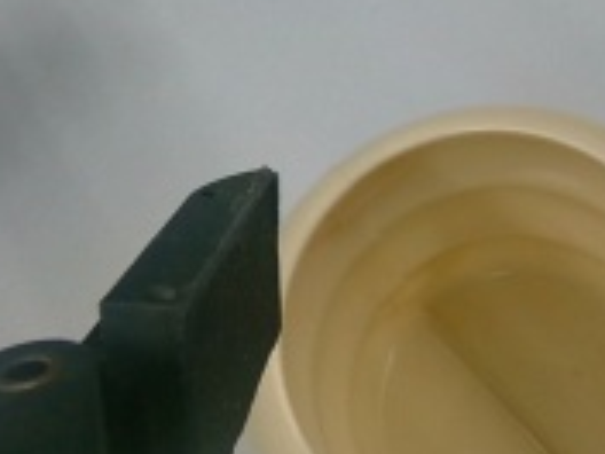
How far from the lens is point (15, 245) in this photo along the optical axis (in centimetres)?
30.5

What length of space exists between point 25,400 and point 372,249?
11.2cm

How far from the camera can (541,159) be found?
0.151 meters

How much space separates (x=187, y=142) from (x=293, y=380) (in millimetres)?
170

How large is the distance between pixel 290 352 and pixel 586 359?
0.365 ft

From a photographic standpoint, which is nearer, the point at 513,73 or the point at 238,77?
the point at 513,73

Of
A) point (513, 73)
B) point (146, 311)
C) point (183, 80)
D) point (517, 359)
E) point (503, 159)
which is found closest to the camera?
point (146, 311)

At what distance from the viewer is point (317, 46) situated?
299 millimetres

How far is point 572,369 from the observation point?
217mm

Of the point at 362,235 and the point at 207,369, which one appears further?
the point at 362,235

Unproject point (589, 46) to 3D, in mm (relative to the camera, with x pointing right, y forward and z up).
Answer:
(105, 259, 66)

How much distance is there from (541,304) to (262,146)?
121mm

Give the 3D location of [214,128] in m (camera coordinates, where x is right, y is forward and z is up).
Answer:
(-0.033, 0.299, 0.039)

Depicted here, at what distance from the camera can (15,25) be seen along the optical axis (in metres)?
0.358

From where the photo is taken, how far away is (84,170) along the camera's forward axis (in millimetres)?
310

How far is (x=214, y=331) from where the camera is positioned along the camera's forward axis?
78mm

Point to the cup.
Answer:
(503, 266)

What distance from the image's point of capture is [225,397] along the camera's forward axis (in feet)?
0.265
